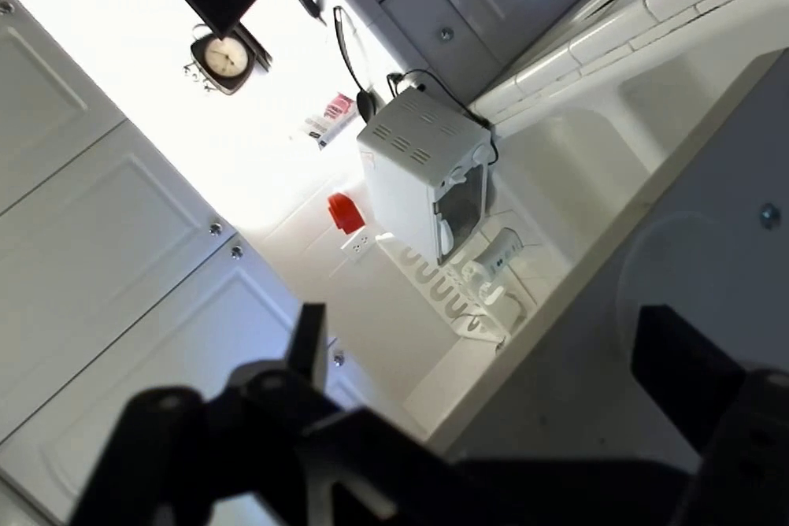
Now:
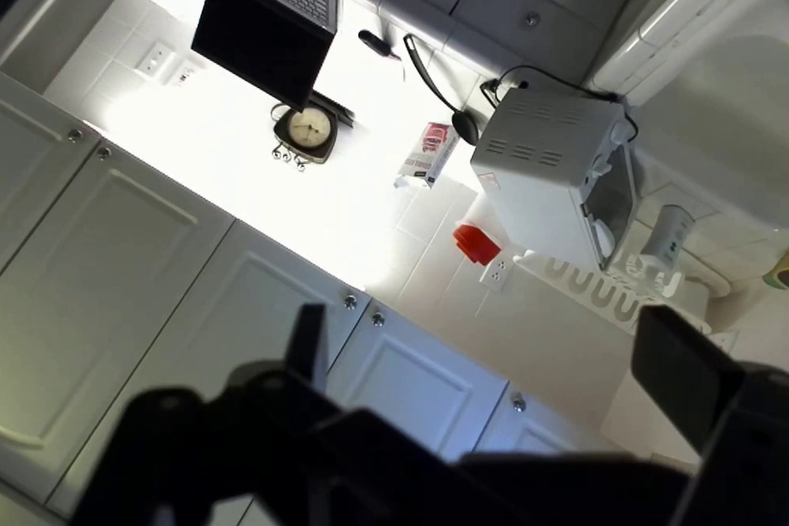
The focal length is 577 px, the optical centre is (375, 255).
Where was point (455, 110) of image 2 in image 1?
[361, 89]
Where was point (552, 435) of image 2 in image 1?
[359, 394]
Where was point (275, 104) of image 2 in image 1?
[198, 23]
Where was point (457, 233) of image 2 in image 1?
[331, 198]
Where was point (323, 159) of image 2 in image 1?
[230, 91]
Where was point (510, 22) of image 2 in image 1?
[428, 29]
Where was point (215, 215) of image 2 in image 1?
[106, 108]
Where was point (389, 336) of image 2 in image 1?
[243, 271]
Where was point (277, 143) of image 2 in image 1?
[190, 61]
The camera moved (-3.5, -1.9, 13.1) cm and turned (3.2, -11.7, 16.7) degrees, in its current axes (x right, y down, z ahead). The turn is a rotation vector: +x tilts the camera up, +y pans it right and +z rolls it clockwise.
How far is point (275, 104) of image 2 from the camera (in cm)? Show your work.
Match in image 1: (198, 23)
Lens distortion: small
Without the rotation = (198, 23) rotated by (-3.2, 11.7, -16.7) degrees = (271, 109)
Shift in y = 109 − 104 = 5 px, too small to triangulate
Estimated depth ≈ 196.9 cm
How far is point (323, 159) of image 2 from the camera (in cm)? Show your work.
Match in image 1: (230, 91)
Lens distortion: small
Without the rotation = (230, 91) rotated by (-3.2, 11.7, -16.7) degrees = (316, 160)
Shift in x = 316 − 323 = -7 px, too small to triangulate
Estimated depth ≈ 195.8 cm
